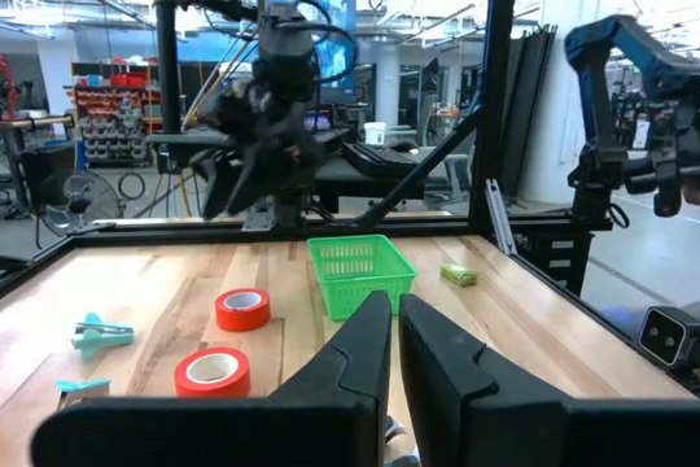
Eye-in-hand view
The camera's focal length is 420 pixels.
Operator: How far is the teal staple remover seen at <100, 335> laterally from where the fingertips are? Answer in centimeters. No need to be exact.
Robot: left 28 cm
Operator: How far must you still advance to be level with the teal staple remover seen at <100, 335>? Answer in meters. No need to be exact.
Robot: 0.27 m
